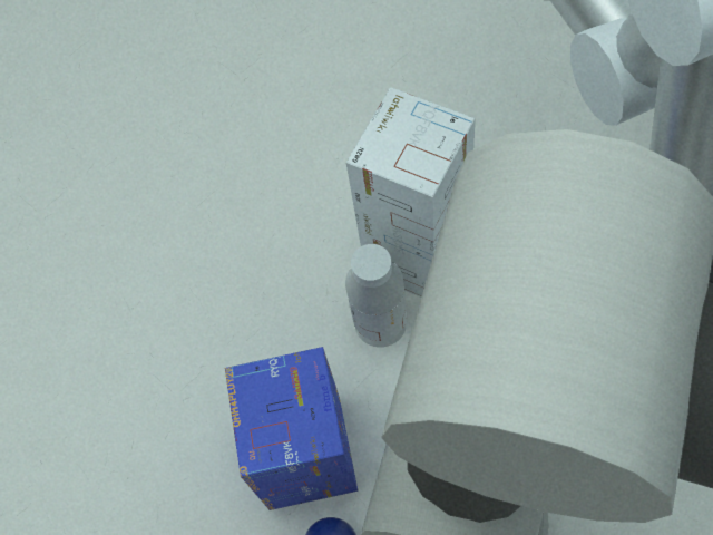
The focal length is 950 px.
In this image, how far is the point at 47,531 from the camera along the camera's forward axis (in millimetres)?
762

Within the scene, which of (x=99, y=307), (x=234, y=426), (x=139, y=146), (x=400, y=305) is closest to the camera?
(x=234, y=426)

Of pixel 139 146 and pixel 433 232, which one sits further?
pixel 139 146

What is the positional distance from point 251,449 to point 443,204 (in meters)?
0.22

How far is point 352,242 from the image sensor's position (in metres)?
0.85

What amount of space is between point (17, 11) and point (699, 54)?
31.14 inches

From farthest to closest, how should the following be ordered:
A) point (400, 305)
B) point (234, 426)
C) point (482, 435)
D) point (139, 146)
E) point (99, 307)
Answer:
point (139, 146)
point (99, 307)
point (400, 305)
point (234, 426)
point (482, 435)

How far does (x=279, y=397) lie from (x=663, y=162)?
1.319 feet

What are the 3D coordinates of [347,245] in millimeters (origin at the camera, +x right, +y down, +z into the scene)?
(-8, -19, 848)

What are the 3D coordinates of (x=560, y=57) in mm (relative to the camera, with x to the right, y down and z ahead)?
(197, -202, 915)

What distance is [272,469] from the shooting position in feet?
2.12

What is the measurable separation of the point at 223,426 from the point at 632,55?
451 millimetres

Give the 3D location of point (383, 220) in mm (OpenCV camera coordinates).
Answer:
(21, -36, 719)

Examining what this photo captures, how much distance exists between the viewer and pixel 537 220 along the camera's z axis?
30.9 cm

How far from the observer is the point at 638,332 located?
295 mm

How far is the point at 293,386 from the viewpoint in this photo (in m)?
0.67

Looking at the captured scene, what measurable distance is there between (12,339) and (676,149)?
1.951 feet

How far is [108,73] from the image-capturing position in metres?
0.95

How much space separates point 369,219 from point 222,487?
24.7cm

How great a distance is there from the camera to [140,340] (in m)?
0.83

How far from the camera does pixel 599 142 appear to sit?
0.32 meters

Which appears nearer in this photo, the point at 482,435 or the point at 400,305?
the point at 482,435
